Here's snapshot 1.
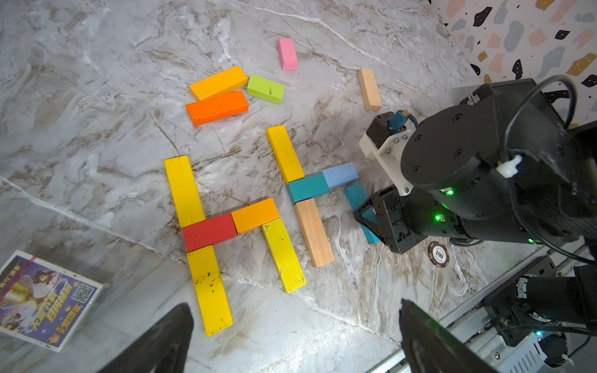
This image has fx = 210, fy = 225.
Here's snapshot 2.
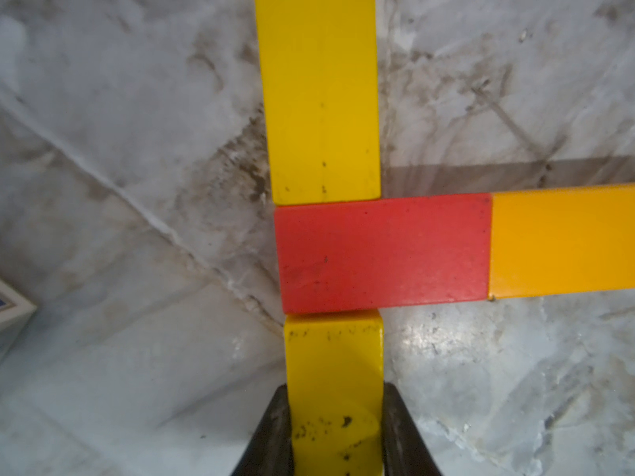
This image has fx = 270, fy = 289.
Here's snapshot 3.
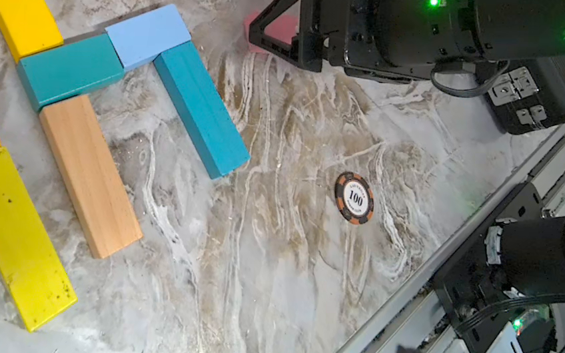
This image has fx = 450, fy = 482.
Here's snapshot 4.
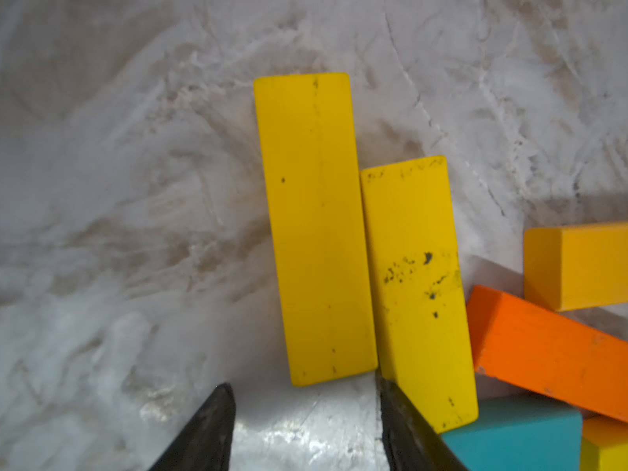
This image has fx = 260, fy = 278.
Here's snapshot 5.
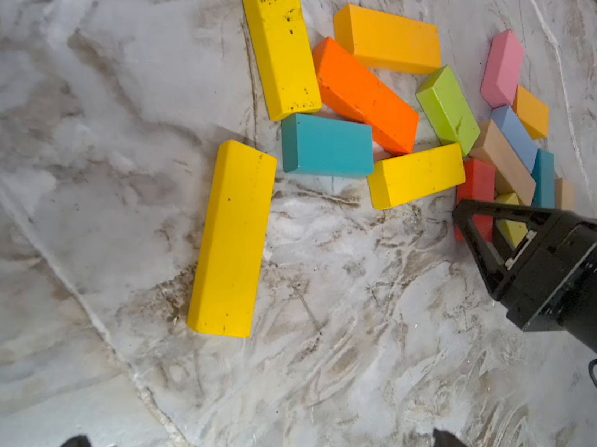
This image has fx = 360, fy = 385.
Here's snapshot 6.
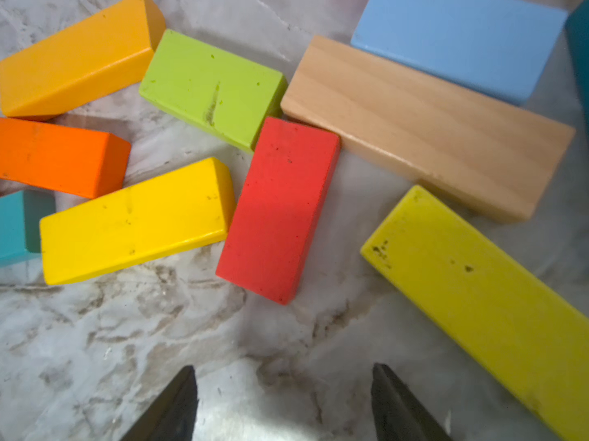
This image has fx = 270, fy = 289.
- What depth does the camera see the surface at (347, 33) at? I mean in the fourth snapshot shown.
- 3.8 in
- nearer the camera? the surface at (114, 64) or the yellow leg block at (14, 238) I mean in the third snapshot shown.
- the yellow leg block at (14, 238)
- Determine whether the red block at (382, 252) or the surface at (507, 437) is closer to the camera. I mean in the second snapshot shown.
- the red block at (382, 252)
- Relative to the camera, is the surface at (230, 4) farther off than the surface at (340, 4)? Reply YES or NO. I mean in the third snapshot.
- YES
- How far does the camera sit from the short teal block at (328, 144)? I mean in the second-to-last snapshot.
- 8.7 in
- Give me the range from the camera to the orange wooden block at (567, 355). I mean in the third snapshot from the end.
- 4.1 in
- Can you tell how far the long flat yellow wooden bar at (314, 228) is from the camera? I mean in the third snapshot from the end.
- 3.3 in
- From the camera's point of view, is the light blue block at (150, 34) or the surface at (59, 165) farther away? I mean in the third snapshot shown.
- the light blue block at (150, 34)
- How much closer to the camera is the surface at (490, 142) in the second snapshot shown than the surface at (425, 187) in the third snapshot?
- 15.0 in
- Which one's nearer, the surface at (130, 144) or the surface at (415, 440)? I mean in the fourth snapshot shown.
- the surface at (415, 440)
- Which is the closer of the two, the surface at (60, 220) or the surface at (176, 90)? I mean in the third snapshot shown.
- the surface at (60, 220)
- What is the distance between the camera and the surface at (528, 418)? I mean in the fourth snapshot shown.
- 4.0 in
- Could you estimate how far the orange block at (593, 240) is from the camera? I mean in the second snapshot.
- 2.8 in
